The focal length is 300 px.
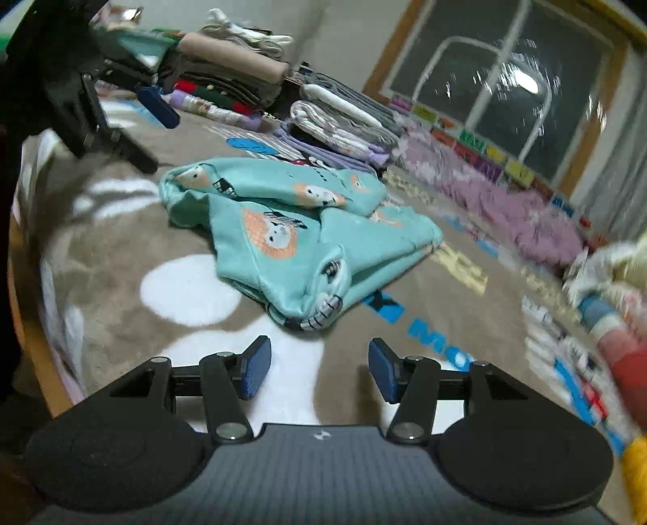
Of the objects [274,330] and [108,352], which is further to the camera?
[274,330]

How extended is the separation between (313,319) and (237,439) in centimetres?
11.6

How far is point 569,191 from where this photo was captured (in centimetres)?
128.9

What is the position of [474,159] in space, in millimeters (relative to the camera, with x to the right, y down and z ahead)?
(936, -682, 1557)

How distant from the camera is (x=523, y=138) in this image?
1.369 m

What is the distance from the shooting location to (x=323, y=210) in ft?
0.935

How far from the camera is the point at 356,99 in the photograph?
0.613 m

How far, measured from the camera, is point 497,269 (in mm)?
592

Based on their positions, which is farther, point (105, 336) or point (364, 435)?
point (105, 336)

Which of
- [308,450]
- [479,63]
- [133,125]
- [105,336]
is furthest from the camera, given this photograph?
[479,63]

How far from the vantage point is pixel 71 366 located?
0.096m

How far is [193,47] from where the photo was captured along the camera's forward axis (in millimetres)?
458

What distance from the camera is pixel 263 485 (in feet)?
0.131

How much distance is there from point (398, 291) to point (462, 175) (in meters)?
1.468

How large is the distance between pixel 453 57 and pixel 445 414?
214.6 centimetres

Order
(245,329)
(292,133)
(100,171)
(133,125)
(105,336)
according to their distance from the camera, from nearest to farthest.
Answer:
(105,336) → (245,329) → (100,171) → (133,125) → (292,133)

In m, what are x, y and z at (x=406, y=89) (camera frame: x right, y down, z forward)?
(0.579, -1.227, 1.695)

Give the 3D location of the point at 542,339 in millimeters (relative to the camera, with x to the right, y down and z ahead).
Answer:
(341, 103, 360)

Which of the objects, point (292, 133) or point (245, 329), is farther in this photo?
point (292, 133)

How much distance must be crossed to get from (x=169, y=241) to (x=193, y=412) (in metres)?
0.134

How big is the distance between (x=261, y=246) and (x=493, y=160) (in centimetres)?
180.6

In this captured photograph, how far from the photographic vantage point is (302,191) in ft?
0.902

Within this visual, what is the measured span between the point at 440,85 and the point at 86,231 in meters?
2.065
